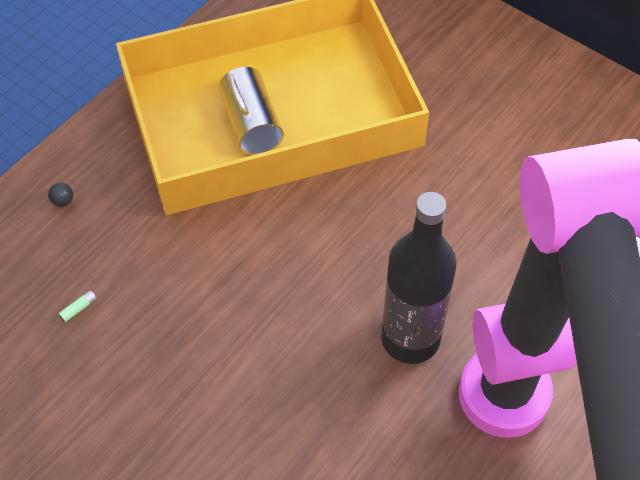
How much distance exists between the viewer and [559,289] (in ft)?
3.19

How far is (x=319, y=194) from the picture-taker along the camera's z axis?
1445 millimetres

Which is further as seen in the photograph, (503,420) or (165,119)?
(165,119)

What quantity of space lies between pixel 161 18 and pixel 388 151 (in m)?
1.37

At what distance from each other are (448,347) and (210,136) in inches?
18.23

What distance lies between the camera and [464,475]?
123.0cm

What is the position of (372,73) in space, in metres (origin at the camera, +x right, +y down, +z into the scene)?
(0.078, -0.249, 1.558)

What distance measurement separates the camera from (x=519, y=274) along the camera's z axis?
1.02 meters

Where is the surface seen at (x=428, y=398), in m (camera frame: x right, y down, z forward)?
(0.133, 0.195, 1.282)

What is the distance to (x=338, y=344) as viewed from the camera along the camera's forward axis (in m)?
1.32

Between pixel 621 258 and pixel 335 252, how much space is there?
599 mm

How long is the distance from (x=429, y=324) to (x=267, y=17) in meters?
0.57

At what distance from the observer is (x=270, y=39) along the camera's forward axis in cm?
158.3

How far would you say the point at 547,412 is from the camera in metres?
1.27

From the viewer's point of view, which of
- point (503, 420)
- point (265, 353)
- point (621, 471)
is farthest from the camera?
point (265, 353)

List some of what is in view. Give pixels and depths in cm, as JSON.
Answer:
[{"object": "ball", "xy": [60, 194], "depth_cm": 140.9}, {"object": "battery", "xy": [77, 306], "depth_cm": 133.7}]

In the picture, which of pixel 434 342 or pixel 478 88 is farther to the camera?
pixel 478 88

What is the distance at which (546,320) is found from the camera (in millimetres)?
1033
